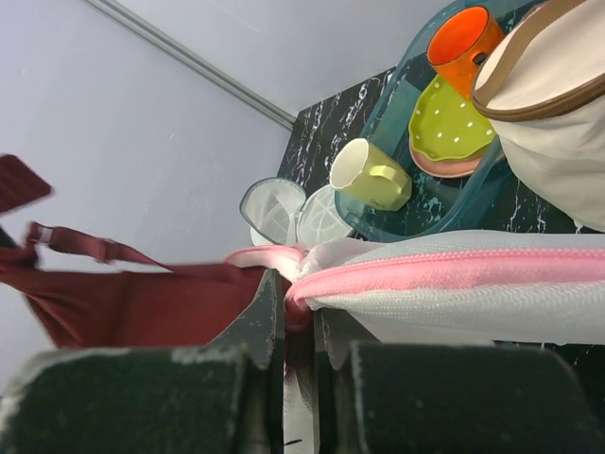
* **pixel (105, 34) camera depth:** 815 mm.
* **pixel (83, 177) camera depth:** 790 mm.
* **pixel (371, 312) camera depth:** 110 mm.
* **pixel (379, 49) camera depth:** 720 mm.
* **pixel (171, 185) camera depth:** 892 mm.
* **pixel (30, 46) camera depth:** 741 mm.
